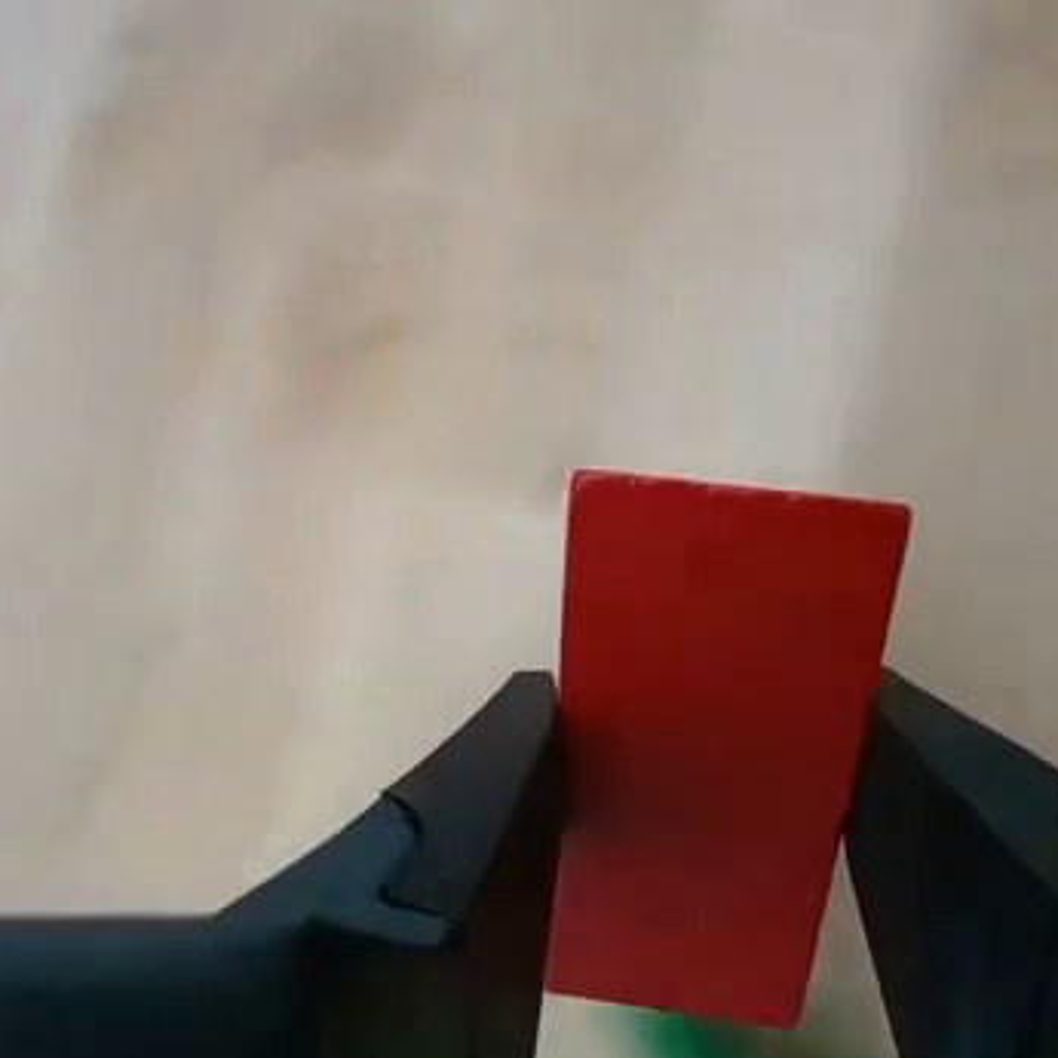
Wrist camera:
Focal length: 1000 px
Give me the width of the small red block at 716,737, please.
2.7 cm
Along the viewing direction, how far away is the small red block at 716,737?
9.2 cm
